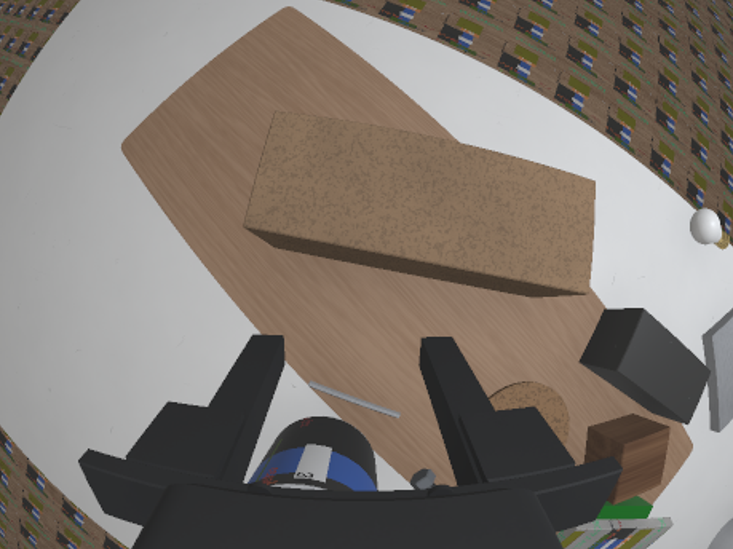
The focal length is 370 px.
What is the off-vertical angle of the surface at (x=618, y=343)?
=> 1°
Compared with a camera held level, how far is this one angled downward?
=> 86°
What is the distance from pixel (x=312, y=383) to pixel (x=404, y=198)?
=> 13.9 cm
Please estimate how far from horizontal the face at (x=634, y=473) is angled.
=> 0°
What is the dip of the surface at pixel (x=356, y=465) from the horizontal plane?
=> 90°
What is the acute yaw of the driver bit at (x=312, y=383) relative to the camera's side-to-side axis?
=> 20°
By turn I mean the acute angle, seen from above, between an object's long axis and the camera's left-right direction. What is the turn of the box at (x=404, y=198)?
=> 11°
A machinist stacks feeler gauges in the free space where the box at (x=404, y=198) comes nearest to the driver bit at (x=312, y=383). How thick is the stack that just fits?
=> 8.4 cm
